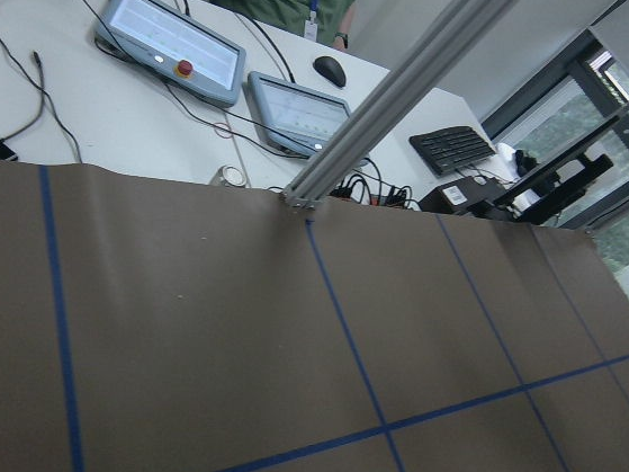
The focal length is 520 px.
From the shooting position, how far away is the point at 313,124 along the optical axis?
1208 millimetres

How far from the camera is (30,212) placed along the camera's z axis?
1.895ft

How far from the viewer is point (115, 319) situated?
566 mm

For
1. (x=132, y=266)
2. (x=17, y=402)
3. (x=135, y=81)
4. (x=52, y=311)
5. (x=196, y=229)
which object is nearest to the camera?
(x=17, y=402)

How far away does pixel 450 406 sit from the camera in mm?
818

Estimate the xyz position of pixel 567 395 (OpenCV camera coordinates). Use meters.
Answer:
(0.503, 0.318, 1.046)

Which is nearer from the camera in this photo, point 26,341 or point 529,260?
point 26,341

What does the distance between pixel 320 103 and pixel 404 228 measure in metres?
0.42

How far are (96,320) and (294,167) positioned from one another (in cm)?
64.1

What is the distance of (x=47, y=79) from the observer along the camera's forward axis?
84.7cm

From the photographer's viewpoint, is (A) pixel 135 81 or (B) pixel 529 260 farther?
(B) pixel 529 260

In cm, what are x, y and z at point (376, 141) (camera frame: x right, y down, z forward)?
(9.0, -13.8, 76.9)

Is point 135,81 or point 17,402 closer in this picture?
point 17,402

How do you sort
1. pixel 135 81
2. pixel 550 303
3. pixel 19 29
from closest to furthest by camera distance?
pixel 19 29 < pixel 135 81 < pixel 550 303

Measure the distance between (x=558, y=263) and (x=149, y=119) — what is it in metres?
1.08

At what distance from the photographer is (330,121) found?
1.26 meters

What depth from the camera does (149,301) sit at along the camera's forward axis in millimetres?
603

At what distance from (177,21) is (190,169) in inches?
15.65

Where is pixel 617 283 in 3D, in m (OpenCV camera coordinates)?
(0.903, 0.142, 1.583)

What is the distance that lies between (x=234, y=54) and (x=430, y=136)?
676 mm

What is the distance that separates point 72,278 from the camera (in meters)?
0.56

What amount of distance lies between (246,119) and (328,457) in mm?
726

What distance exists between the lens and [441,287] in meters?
1.00
